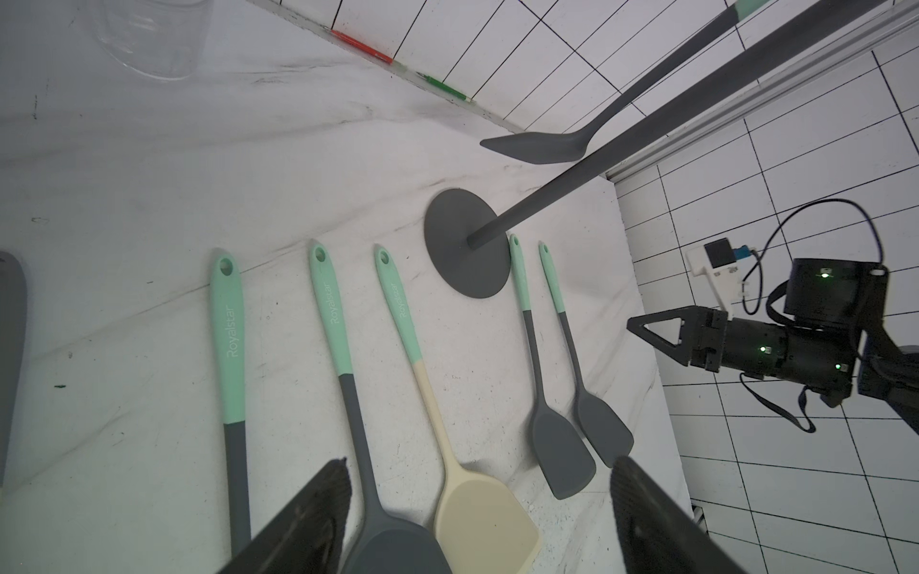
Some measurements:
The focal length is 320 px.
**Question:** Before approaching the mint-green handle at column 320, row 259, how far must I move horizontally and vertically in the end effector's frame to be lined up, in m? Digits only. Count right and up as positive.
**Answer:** [-0.139, -0.021]

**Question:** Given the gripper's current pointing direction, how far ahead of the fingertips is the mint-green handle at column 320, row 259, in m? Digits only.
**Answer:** 0.207

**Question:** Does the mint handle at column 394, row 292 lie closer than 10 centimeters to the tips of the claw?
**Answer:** Nope.

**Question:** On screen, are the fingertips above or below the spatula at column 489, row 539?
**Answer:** Above.

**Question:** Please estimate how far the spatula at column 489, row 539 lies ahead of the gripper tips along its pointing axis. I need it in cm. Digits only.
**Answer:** 10.6

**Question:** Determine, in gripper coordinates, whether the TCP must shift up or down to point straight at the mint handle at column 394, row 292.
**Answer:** down

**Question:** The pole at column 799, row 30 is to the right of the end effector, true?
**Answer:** Yep.

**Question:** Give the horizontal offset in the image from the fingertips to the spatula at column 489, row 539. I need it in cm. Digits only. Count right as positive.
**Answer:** 1.3

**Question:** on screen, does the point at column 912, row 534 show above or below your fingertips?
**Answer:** Below.

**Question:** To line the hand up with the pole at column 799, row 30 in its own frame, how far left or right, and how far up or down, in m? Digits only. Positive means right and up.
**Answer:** [0.194, 0.131]

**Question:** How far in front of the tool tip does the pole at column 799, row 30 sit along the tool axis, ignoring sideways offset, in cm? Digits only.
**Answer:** 17.6

